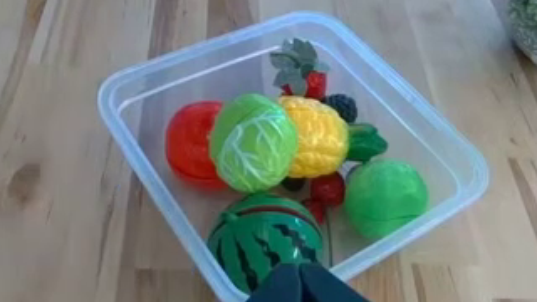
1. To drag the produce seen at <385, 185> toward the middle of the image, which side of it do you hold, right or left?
Left
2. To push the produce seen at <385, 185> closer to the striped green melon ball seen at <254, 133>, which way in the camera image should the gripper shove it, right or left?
Left
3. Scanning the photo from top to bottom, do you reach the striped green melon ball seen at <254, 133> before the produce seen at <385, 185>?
Yes
